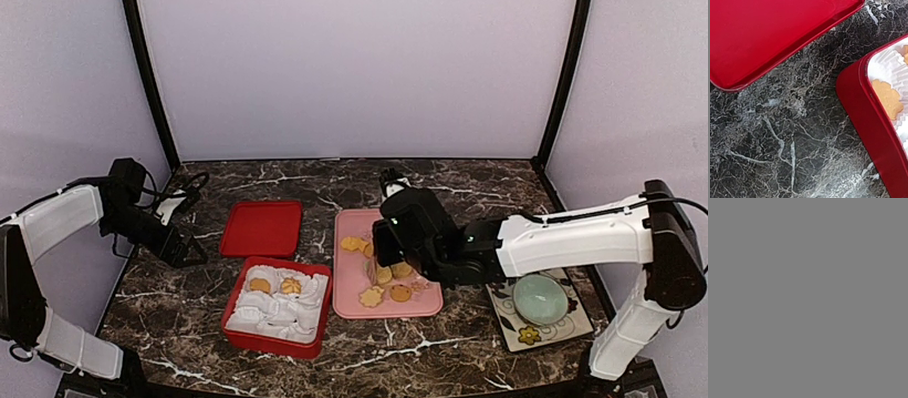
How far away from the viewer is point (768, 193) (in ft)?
0.628

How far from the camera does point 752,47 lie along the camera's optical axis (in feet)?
0.663

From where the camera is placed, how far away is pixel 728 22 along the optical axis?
19.9 centimetres

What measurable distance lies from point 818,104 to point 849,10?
0.353ft

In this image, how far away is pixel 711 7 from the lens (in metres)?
0.196

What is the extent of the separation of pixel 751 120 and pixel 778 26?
0.093 metres

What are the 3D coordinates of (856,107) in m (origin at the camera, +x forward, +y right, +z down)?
(0.193, 0.040, 0.007)

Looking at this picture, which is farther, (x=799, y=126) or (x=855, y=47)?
(x=855, y=47)

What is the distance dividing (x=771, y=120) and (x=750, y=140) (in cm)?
2.5

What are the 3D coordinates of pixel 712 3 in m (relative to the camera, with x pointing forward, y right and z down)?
(0.197, -0.095, -0.095)

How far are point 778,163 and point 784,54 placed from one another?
100 mm

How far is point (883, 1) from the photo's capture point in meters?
0.249

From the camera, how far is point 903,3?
10.16 inches

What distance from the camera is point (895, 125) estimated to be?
0.208 metres

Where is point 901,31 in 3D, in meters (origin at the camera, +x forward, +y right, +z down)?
(0.249, 0.111, -0.080)

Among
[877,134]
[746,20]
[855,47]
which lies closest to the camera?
[877,134]

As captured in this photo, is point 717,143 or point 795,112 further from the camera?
point 795,112

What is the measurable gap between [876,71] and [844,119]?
0.058 meters

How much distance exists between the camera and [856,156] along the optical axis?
0.709 feet

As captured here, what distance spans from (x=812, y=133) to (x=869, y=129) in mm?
52

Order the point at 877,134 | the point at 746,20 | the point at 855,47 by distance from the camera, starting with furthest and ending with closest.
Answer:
the point at 855,47 → the point at 746,20 → the point at 877,134

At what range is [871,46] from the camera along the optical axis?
0.774 feet
